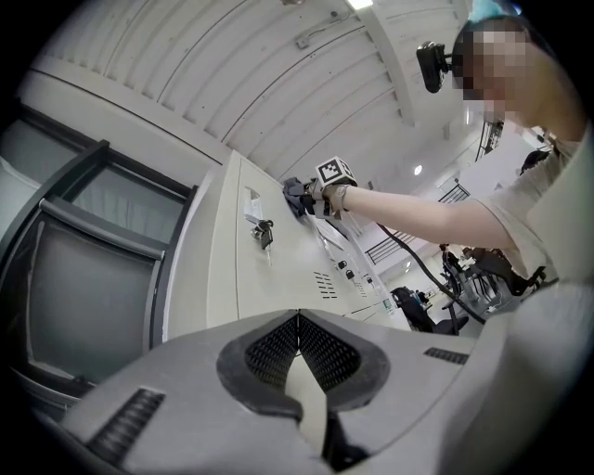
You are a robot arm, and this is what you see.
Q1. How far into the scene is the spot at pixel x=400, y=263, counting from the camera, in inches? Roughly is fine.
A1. 213

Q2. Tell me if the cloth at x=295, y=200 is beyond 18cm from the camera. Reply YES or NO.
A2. YES.

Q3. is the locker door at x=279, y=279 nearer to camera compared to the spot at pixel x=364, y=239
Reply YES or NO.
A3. YES.

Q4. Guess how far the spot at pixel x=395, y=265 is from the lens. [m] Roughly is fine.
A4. 5.47

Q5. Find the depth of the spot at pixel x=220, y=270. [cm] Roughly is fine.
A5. 14

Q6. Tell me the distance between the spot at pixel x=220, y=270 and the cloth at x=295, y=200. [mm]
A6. 321

